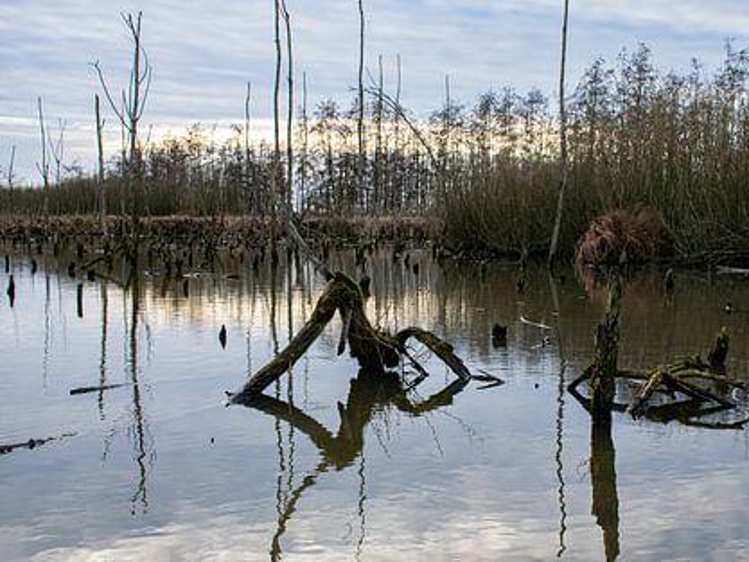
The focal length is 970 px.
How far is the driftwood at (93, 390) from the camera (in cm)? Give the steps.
Endpoints: (68, 392), (124, 385)
Real span ≈ 28.7 cm
Apparent span = √((124 − 68)² + (392 − 385)²) = 56 px
Depth = focal length × real span ÷ apparent span = 970 × 28.7 ÷ 56 = 497.1 cm
